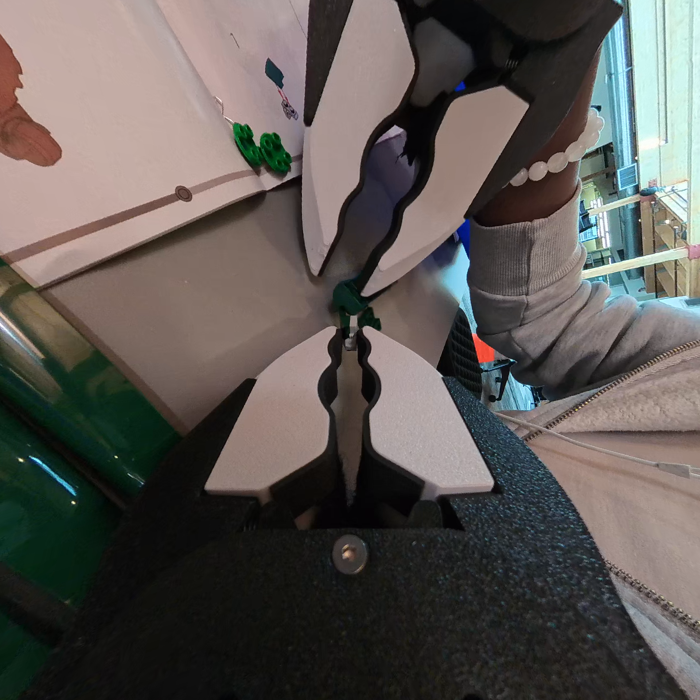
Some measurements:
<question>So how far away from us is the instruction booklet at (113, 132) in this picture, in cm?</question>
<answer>The camera is 8.6 cm from the instruction booklet at (113, 132).</answer>
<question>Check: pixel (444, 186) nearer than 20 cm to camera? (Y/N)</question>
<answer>Y</answer>
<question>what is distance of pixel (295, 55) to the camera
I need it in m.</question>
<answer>Looks like 0.160 m.</answer>
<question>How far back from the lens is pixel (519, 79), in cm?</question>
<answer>10.2 cm.</answer>
